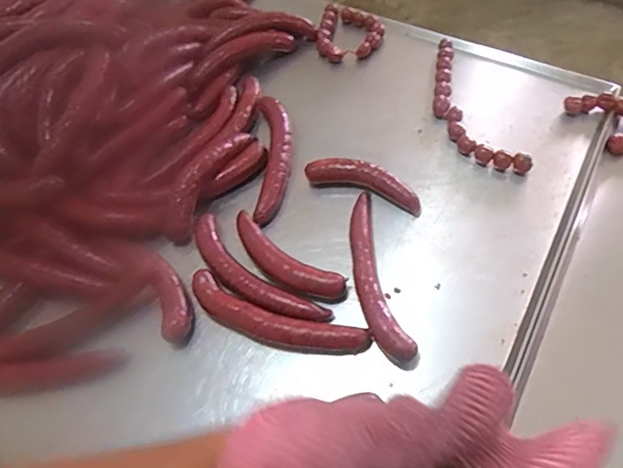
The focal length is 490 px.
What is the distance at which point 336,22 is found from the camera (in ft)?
3.79

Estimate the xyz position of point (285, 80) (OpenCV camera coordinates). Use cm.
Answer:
(-5.5, -33.9, 105.5)

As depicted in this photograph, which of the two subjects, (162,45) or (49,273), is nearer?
(49,273)

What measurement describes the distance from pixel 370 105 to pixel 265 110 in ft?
0.71

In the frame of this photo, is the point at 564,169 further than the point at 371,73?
No

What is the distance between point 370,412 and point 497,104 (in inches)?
29.75

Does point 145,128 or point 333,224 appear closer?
point 333,224

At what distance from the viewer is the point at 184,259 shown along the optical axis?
2.786 ft

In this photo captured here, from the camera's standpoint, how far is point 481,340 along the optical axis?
705mm

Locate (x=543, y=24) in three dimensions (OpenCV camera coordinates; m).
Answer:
(1.235, -1.111, 2.368)

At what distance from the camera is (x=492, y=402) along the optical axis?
1.158 feet

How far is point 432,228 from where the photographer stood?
0.82m

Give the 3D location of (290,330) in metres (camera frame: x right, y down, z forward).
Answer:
(-0.026, 0.137, 0.728)

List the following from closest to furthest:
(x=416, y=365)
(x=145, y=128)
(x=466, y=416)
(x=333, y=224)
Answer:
1. (x=466, y=416)
2. (x=416, y=365)
3. (x=333, y=224)
4. (x=145, y=128)

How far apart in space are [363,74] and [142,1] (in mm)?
614

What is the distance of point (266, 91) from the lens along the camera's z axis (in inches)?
40.44

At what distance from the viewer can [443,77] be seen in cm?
97.3

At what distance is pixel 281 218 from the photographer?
0.88 metres

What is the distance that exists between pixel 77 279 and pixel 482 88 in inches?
32.25

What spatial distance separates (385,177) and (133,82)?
53.4cm

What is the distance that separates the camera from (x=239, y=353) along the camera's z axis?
0.75m

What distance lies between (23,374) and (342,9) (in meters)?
0.97

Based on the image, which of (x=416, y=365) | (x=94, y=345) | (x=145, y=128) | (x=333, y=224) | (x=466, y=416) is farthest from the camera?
(x=145, y=128)
